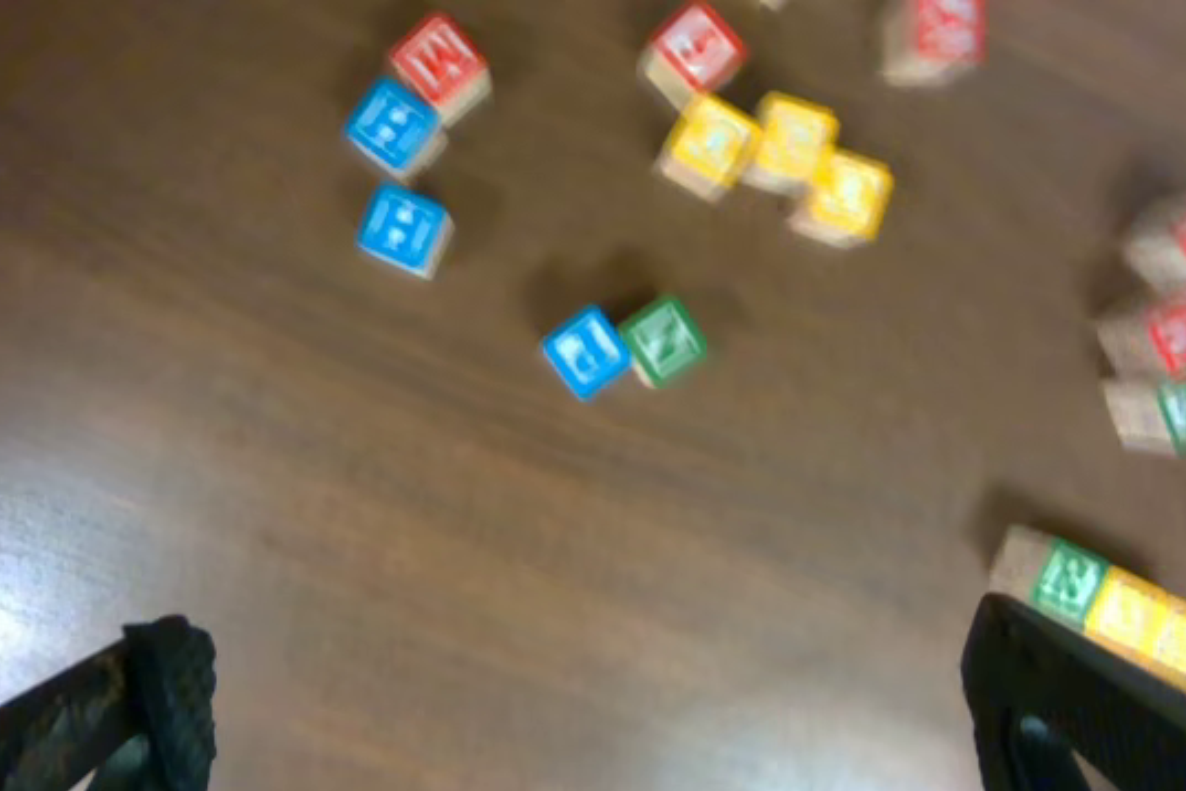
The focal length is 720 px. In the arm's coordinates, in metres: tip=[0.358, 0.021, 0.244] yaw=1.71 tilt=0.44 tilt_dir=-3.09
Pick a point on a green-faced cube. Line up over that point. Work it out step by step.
Green-faced cube: pixel (661, 332)
Where the gripper would land: (542, 461)
Gap right in the picture: about 0.052 m
Gap up in the picture: about 0.061 m
Picture right, in the arm's axes = (cos(yaw), sin(yaw)) = (cos(1.71), sin(1.71)) = (-0.139, 0.990)
Picture up, in the arm's axes = (-sin(yaw), cos(yaw)) = (-0.990, -0.139)
Move = gap right * picture right + gap up * picture up = 0.052 * (-0.139, 0.990) + 0.061 * (-0.990, -0.139) = (-0.068, 0.043) m
New position = tip + move = (0.358, 0.021) + (-0.068, 0.043) = (0.290, 0.064) m
Distance to move = sqrt((-0.068)^2 + 0.043^2) = 0.080 m
Lined up to begin with (within 0.02 m)? 0.080 >= 0.02, so no
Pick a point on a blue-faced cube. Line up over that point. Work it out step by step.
Blue-faced cube: pixel (588, 352)
Where the gripper would land: (542, 461)
Gap right in the picture: about 0.019 m
Gap up in the picture: about 0.052 m
Picture right, in the arm's axes = (cos(yaw), sin(yaw)) = (cos(1.71), sin(1.71)) = (-0.139, 0.990)
Picture up, in the arm's axes = (-sin(yaw), cos(yaw)) = (-0.990, -0.139)
Move = gap right * picture right + gap up * picture up = 0.019 * (-0.139, 0.990) + 0.052 * (-0.990, -0.139) = (-0.054, 0.012) m
New position = tip + move = (0.358, 0.021) + (-0.054, 0.012) = (0.304, 0.033) m
Distance to move = sqrt((-0.054)^2 + 0.012^2) = 0.055 m
Lined up to begin with (within 0.02 m)? 0.055 >= 0.02, so no
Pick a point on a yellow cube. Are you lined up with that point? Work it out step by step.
Yellow cube: pixel (714, 135)
Where the gripper would land: (542, 461)
Gap right in the picture: about 0.074 m
Gap up in the picture: about 0.148 m
Picture right, in the arm's axes = (cos(yaw), sin(yaw)) = (cos(1.71), sin(1.71)) = (-0.139, 0.990)
Picture up, in the arm's axes = (-sin(yaw), cos(yaw)) = (-0.990, -0.139)
Move = gap right * picture right + gap up * picture up = 0.074 * (-0.139, 0.990) + 0.148 * (-0.990, -0.139) = (-0.157, 0.053) m
New position = tip + move = (0.358, 0.021) + (-0.157, 0.053) = (0.201, 0.074) m
Distance to move = sqrt((-0.157)^2 + 0.053^2) = 0.166 m
Lined up (within 0.02 m)? 0.166 >= 0.02, so no
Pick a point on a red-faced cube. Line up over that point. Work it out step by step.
Red-faced cube: pixel (436, 58)
Where the gripper would land: (542, 461)
Gap right in the picture: about -0.048 m
Gap up in the picture: about 0.178 m
Picture right, in the arm's axes = (cos(yaw), sin(yaw)) = (cos(1.71), sin(1.71)) = (-0.139, 0.990)
Picture up, in the arm's axes = (-sin(yaw), cos(yaw)) = (-0.990, -0.139)
Move = gap right * picture right + gap up * picture up = -0.048 * (-0.139, 0.990) + 0.178 * (-0.990, -0.139) = (-0.170, -0.072) m
New position = tip + move = (0.358, 0.021) + (-0.170, -0.072) = (0.188, -0.051) m
Distance to move = sqrt((-0.170)^2 + (-0.072)^2) = 0.185 m
Lined up to begin with (within 0.02 m)? 0.185 >= 0.02, so no
